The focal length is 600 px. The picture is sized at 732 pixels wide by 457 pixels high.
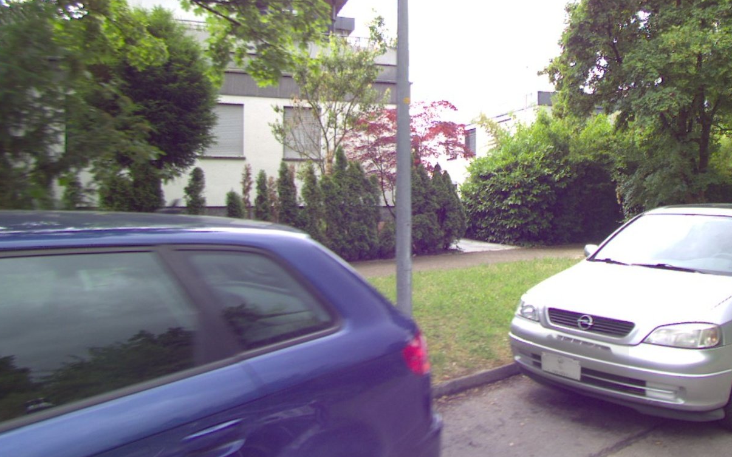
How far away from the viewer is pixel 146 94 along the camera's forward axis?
10.6 metres

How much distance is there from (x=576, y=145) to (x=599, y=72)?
7.91 feet

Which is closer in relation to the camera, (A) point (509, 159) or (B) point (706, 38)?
(B) point (706, 38)

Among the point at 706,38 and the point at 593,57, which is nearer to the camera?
the point at 706,38

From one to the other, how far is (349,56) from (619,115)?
731 centimetres

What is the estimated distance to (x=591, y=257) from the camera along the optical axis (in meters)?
5.21

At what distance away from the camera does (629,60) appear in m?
11.1

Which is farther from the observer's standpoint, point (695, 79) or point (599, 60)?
point (599, 60)

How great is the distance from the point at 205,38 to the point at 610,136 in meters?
14.2

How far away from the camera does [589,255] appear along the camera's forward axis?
517 cm

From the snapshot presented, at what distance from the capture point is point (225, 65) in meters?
7.52

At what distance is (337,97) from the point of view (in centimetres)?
1795

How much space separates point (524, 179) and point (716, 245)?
938 centimetres

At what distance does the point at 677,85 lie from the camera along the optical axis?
10.7 meters

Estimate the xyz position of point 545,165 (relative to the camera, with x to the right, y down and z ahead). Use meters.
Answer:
(4.89, -1.65, 15.99)

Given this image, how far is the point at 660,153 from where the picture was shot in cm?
1387

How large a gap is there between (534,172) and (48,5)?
530 inches

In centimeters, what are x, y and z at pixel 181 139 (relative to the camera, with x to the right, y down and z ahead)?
(-318, -151, 1068)

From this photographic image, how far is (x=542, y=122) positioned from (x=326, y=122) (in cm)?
647

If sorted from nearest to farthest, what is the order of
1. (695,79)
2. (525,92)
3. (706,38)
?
(706,38), (695,79), (525,92)

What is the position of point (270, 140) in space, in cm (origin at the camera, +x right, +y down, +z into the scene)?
(-273, -247, 1758)

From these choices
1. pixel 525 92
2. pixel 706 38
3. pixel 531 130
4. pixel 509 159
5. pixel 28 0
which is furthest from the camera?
pixel 525 92

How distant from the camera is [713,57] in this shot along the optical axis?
11.0m
